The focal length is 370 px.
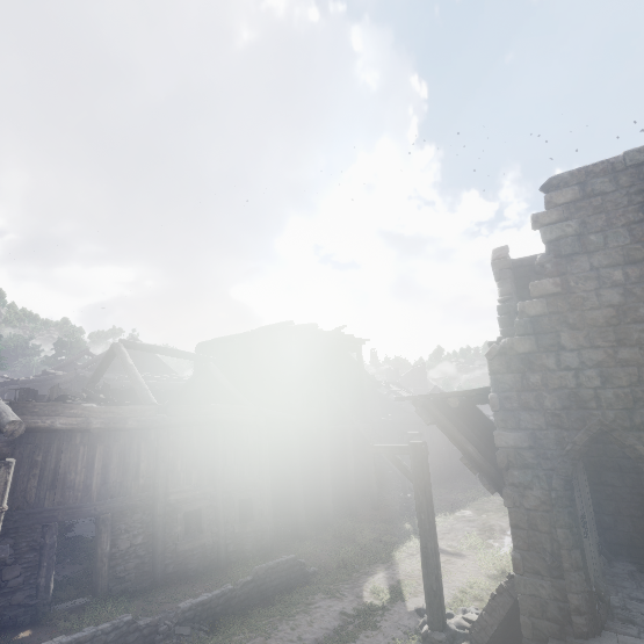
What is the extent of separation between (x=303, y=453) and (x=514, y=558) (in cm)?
1513

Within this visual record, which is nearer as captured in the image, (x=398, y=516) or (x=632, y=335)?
(x=632, y=335)

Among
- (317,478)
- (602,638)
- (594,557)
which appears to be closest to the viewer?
(602,638)

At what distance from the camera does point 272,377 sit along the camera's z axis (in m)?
20.4

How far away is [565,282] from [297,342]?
14073mm

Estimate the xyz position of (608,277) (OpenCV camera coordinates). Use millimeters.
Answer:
(6044, -922, 8052)

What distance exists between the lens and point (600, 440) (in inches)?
476

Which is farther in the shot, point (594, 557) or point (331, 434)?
point (331, 434)

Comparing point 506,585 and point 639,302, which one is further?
point 506,585

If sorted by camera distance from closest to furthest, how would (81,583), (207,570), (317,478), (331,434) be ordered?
(81,583) < (207,570) < (317,478) < (331,434)

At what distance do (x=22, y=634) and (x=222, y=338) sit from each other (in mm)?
16495

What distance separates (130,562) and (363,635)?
24.5 ft

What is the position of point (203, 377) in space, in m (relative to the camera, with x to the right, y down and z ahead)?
(-6.56, 3.10, 20.26)

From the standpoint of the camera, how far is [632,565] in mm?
10693

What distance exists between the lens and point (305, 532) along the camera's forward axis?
17.4m

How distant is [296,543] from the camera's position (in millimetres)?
15978

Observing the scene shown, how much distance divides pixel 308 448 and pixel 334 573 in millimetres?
9249

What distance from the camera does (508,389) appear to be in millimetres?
8738

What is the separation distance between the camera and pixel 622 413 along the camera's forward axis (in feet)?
24.9

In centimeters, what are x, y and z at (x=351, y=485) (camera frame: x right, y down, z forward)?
(162, 945, 2150)

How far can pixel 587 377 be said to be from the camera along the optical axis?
7.98 meters

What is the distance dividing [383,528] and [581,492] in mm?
12850

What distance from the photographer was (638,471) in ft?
37.7
